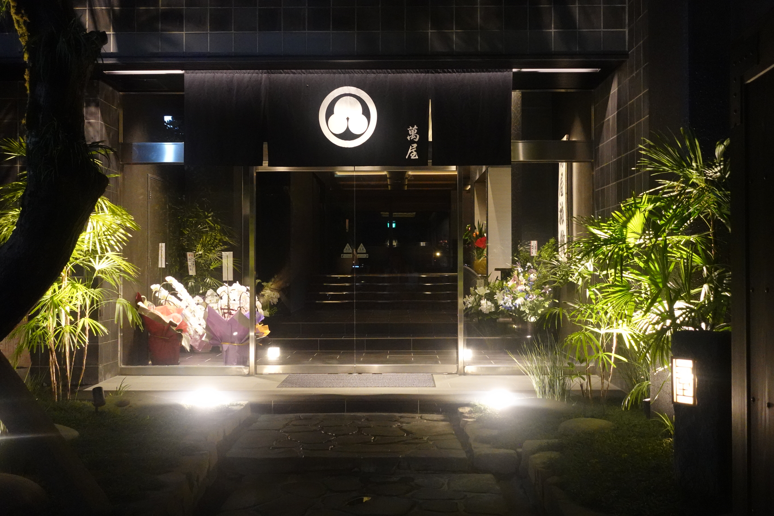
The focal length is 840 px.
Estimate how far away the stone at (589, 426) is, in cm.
580.0
